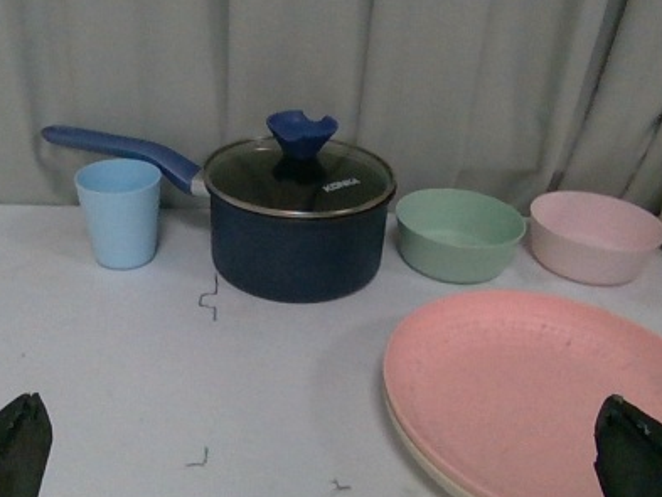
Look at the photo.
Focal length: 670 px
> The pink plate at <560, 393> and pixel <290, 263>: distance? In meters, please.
Around 0.222 m.
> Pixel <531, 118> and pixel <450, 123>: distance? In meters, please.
Around 0.080 m.
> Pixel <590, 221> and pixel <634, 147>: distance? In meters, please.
Around 0.082 m.
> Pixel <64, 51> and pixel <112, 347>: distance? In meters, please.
Around 0.287 m.
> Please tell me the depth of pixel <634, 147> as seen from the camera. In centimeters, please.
Around 70.2 cm.
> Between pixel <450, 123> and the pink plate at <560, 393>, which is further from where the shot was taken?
Pixel <450, 123>.
